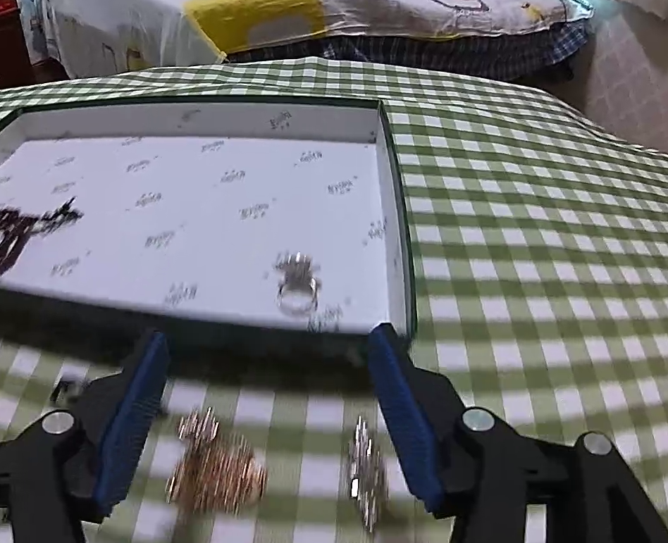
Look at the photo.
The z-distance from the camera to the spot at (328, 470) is 0.15m.
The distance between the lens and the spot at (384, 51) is 0.70m.
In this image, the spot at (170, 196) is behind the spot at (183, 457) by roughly 0.12m.
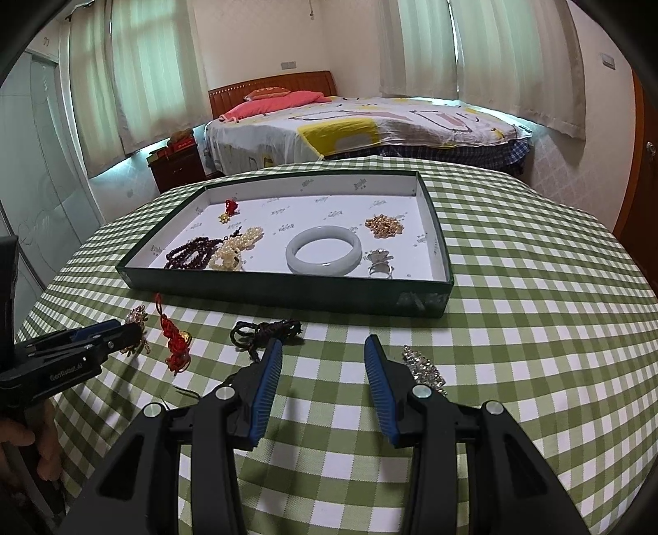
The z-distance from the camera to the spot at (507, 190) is 0.31m.
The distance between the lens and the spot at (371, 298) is 0.16m.
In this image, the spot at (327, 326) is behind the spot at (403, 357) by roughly 0.03m.
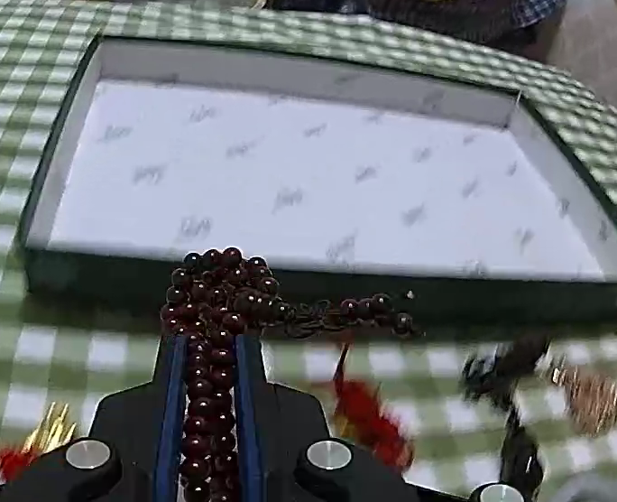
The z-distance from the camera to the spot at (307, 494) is 0.07m.
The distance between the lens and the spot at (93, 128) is 0.31m.
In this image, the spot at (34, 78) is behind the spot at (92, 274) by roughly 0.14m.
